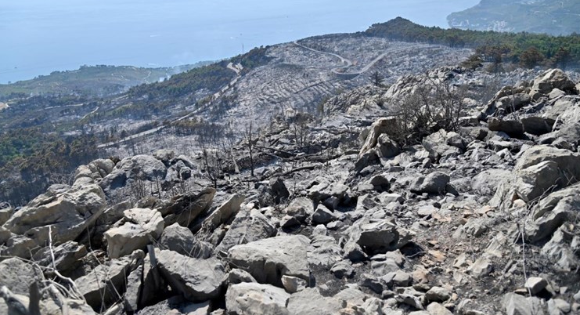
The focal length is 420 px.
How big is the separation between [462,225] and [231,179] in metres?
8.79

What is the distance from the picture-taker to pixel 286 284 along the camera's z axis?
141 inches

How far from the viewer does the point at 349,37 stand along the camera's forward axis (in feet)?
228

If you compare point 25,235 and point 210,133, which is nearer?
point 25,235

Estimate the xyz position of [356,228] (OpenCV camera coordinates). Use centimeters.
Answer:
(78, 83, 490)

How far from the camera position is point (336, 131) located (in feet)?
58.5

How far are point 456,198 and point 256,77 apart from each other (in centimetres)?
5224

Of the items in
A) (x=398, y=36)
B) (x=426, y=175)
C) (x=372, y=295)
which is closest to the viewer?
(x=372, y=295)

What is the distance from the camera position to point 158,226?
4703 mm

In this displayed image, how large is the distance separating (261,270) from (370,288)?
1.01 m

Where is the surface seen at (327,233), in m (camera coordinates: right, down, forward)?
(0.48, 0.98, 5.35)

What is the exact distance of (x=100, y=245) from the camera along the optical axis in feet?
17.0

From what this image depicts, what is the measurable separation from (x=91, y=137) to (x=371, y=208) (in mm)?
50498

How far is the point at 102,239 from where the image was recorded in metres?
5.21

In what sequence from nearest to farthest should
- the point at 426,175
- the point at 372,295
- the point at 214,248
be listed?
the point at 372,295
the point at 214,248
the point at 426,175

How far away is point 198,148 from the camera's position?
3269 centimetres

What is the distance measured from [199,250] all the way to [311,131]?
48.9 ft

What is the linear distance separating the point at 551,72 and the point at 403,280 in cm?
1002

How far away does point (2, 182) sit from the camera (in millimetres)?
34298

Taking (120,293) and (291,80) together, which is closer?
(120,293)

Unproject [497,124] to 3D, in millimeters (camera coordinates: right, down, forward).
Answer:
(3941, -618, 7930)

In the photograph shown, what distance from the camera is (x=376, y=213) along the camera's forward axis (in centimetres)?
555

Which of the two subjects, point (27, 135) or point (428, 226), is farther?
point (27, 135)
